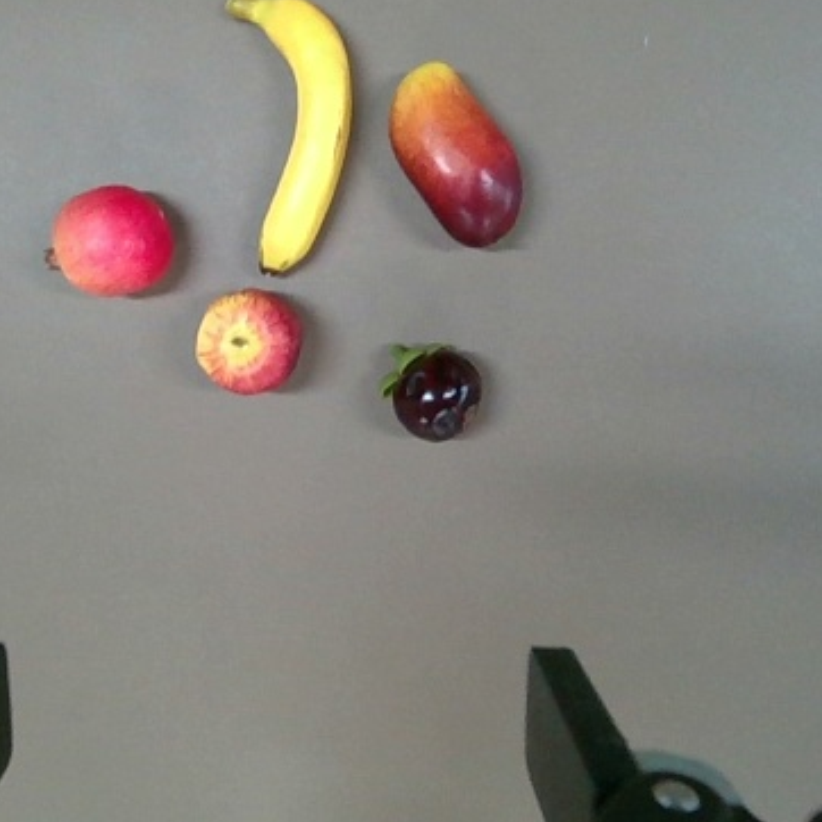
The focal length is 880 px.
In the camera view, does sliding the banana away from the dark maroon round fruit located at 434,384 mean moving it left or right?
Left.

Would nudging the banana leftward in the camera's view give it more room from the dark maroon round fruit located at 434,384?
Yes.

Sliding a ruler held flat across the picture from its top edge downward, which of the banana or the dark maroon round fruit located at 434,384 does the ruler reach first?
The banana.

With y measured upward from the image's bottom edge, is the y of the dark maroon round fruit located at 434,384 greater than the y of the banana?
No.

